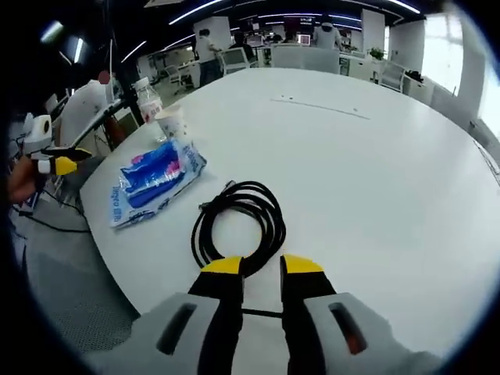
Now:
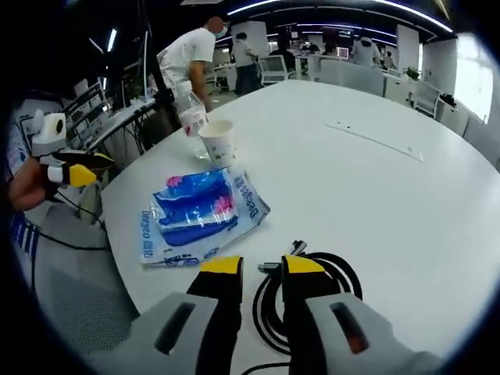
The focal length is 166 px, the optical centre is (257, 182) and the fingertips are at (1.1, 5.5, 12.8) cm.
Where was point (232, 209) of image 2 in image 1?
[180, 169]
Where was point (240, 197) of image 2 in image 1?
[187, 159]
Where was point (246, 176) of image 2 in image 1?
[192, 144]
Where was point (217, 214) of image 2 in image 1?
[168, 174]
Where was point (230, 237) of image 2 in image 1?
[177, 188]
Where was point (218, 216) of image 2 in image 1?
[169, 176]
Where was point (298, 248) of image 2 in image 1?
[228, 186]
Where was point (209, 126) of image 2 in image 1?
[163, 111]
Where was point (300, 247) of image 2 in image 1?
[229, 184]
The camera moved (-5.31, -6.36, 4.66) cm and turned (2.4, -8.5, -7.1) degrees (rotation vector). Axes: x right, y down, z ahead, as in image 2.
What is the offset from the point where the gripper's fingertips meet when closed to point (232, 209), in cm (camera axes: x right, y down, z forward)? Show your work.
Same point in image 1: (180, 169)
Lens distortion: too large to triangulate
Depth by eye ≈ 23.1 cm
Right of the camera = (x − centre x) × depth / focal length = (232 − 257) × 23.1 / 166 = -3.5 cm
Down from the camera = (y − centre y) × depth / focal length = (209 − 182) × 23.1 / 166 = 3.8 cm
From the fingertips = (right, down, depth) − fingertips = (-3.5, 3.8, 23.1) − (1.1, 5.5, 12.8) = (-4.6, -1.7, 10.3) cm
Between the fingers? no
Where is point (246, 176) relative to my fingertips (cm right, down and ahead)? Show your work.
Same point in image 1: (192, 144)
Lens distortion: too large to triangulate
Depth by eye ≈ 27.1 cm
Right of the camera = (x − centre x) × depth / focal length = (246 − 257) × 27.1 / 166 = -1.8 cm
Down from the camera = (y − centre y) × depth / focal length = (176 − 182) × 27.1 / 166 = -1.0 cm
From the fingertips = (right, down, depth) − fingertips = (-1.8, -1.0, 27.1) − (1.1, 5.5, 12.8) = (-2.9, -6.5, 14.3) cm
Between the fingers? no
